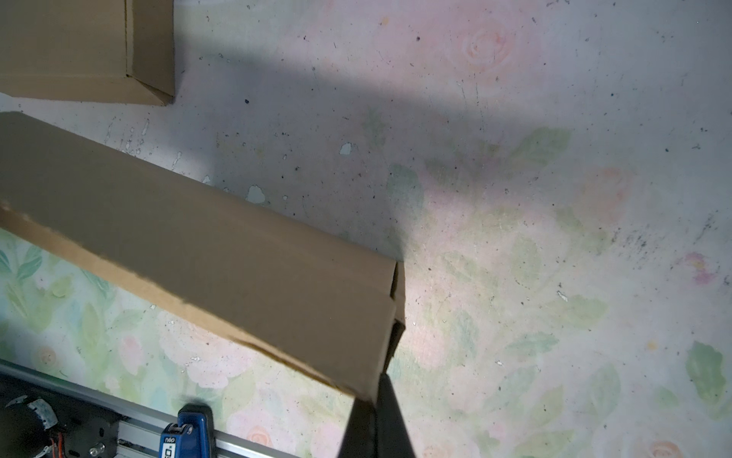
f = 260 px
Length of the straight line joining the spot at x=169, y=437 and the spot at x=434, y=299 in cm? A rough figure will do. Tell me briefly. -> About 29 centimetres apart.
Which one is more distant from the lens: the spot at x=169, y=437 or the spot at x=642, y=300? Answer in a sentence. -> The spot at x=169, y=437 sits farther back.
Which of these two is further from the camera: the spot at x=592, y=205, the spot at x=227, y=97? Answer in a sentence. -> The spot at x=227, y=97 is deeper.
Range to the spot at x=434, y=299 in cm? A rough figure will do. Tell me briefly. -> Maybe 24 centimetres.
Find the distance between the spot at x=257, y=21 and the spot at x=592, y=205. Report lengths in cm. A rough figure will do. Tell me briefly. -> About 34 centimetres, straight-line.
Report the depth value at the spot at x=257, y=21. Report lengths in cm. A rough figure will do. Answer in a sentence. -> It's 24 centimetres away.
